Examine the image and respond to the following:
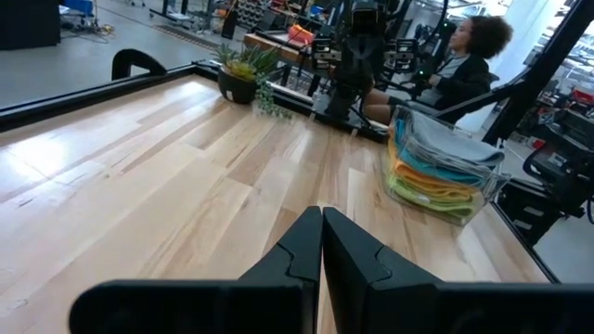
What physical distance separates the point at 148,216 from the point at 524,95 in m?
0.729

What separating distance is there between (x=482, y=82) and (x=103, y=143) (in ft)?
6.390

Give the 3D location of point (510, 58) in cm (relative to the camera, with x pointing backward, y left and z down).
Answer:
(-380.2, -271.2, -141.6)

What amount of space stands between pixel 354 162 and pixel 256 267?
52.7 centimetres

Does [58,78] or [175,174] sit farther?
[58,78]

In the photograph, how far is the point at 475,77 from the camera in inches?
68.42

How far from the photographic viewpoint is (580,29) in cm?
55.3

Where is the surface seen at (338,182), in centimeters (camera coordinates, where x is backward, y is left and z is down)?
(-49.0, -6.4, 2.1)

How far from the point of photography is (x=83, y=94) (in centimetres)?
42.9

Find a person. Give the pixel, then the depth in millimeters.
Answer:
[469,56], 1747 millimeters

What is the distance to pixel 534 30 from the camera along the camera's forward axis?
3618mm

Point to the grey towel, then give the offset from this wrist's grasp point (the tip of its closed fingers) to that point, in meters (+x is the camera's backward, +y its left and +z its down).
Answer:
(455,147), offset (-0.368, -0.239, -0.055)

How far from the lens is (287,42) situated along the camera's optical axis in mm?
1842

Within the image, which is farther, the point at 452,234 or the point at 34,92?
the point at 34,92

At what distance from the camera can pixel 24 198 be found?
26.8cm

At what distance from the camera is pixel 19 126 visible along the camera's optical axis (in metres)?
0.347

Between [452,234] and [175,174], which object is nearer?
[175,174]

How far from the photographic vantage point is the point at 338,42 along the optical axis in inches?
24.11

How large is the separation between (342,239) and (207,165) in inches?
14.10
